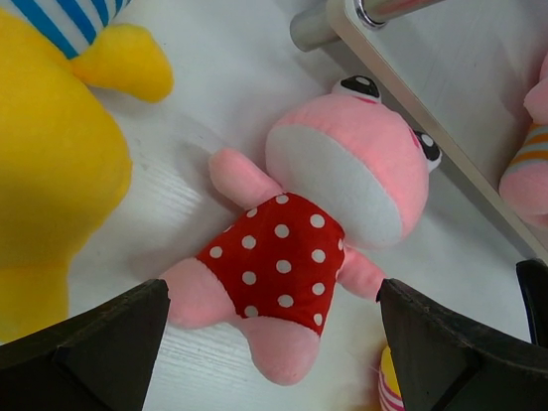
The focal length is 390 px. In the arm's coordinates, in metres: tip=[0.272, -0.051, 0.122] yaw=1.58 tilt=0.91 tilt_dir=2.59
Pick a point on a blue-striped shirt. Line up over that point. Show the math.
Blue-striped shirt: at (70, 24)
Going straight down, the gripper lands at: (190, 253)
Error right in the picture ≈ -0.057 m
Error up in the picture ≈ 0.096 m
Picture right, in the arm's axes = (cos(yaw), sin(yaw)) = (cos(1.58), sin(1.58)) = (-0.009, 1.000)
Picture up, in the arm's axes = (-sin(yaw), cos(yaw)) = (-1.000, -0.009)
Move = error right * picture right + error up * picture up = -0.057 * (-0.009, 1.000) + 0.096 * (-1.000, -0.009) = (-0.095, -0.058) m
New position = tip + move = (0.272, -0.051) + (-0.095, -0.058) = (0.177, -0.109) m
Length of the move = sqrt((-0.095)^2 + (-0.058)^2) = 0.111 m
Lined up before the move (within 0.02 m)? 0.111 >= 0.02, so no
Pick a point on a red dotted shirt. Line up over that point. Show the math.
Red dotted shirt: at (276, 262)
Going straight down, the gripper lands at: (190, 253)
Error right in the picture ≈ 0.035 m
Error up in the picture ≈ -0.003 m
Picture right, in the arm's axes = (cos(yaw), sin(yaw)) = (cos(1.58), sin(1.58)) = (-0.009, 1.000)
Picture up, in the arm's axes = (-sin(yaw), cos(yaw)) = (-1.000, -0.009)
Move = error right * picture right + error up * picture up = 0.035 * (-0.009, 1.000) + (-0.003) * (-1.000, -0.009) = (0.003, 0.035) m
New position = tip + move = (0.272, -0.051) + (0.003, 0.035) = (0.275, -0.016) m
Length of the move = sqrt(0.003^2 + 0.035^2) = 0.035 m
Lined up before the move (within 0.02 m)? 0.035 >= 0.02, so no
